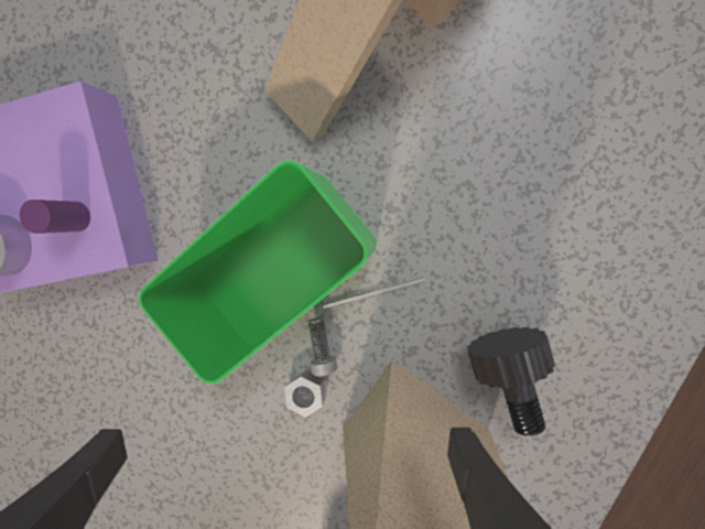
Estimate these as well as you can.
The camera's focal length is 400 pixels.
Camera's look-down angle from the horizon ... 80 deg
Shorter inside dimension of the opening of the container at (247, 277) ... 0.066 metres
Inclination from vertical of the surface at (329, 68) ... 49 deg
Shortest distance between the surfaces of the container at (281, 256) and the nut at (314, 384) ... 0.034 metres
